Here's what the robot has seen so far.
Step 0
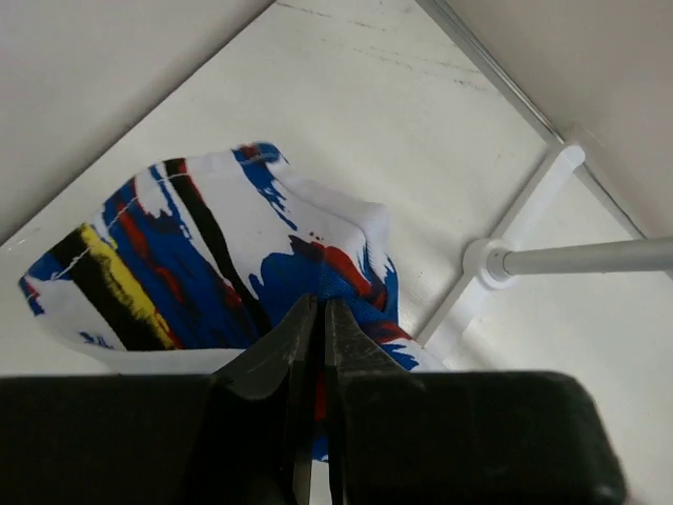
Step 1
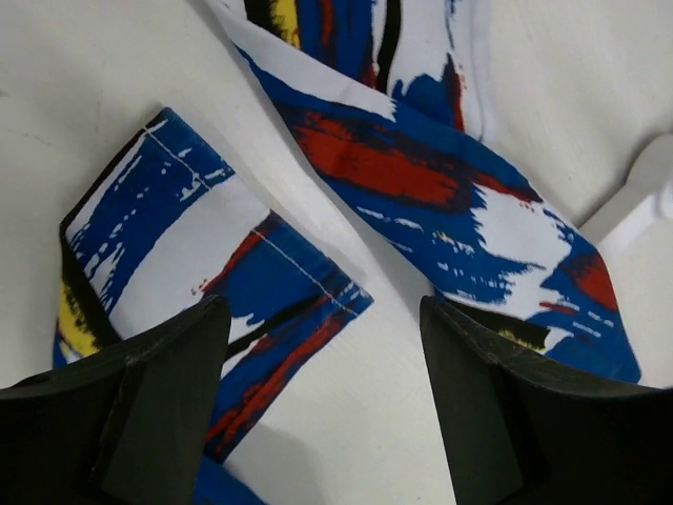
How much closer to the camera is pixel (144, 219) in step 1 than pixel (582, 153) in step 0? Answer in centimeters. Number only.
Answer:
29.5
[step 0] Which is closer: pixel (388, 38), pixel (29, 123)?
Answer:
pixel (29, 123)
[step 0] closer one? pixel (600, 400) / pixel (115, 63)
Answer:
pixel (115, 63)
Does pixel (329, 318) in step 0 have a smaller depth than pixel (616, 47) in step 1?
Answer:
Yes.
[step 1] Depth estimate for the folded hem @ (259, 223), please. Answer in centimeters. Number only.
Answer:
20.4
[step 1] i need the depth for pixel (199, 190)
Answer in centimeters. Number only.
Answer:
18.7
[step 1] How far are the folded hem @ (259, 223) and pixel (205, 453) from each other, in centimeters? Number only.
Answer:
14.4
